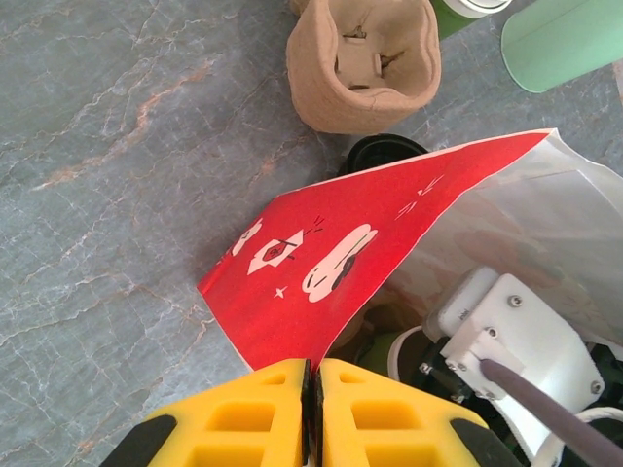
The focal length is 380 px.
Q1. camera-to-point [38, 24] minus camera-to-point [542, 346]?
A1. 130 millimetres

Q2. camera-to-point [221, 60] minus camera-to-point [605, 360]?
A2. 160 millimetres

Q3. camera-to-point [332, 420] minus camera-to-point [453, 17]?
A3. -276 millimetres

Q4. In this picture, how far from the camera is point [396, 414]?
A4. 69 millimetres

